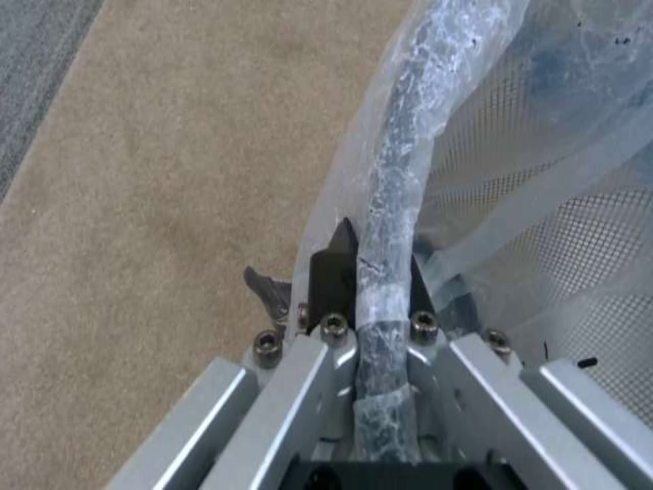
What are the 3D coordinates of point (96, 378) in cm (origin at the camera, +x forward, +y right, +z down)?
(35.7, -25.2, 10.6)

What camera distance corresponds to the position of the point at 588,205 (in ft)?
0.646

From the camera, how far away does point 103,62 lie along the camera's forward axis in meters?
0.477

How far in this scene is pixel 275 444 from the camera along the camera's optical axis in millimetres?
64

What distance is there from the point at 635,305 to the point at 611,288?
13 mm

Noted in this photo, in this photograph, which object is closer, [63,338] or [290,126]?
[63,338]

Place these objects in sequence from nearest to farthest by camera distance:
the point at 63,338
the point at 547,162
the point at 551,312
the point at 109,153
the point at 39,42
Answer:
1. the point at 547,162
2. the point at 551,312
3. the point at 63,338
4. the point at 109,153
5. the point at 39,42

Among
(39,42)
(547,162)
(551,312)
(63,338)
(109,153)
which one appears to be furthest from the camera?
(39,42)

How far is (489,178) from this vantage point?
0.217 m

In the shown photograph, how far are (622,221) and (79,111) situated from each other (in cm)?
58.7

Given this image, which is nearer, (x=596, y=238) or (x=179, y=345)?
(x=596, y=238)

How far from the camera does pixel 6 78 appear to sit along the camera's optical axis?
467 mm

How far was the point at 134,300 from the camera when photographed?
15.06 inches

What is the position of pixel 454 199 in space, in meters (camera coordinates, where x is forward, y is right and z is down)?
(0.236, 0.090, -0.026)

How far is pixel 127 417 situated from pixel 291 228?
0.238 m

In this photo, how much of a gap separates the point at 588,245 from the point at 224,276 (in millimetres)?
345

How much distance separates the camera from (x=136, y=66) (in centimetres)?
47.9

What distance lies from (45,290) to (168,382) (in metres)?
0.171

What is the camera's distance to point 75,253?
394 millimetres

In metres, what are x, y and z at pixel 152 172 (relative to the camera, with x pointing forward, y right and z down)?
(0.431, -0.230, -0.074)

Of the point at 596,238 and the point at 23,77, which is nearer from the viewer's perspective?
the point at 596,238

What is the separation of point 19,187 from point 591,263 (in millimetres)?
597

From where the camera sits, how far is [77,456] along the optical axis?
0.335m
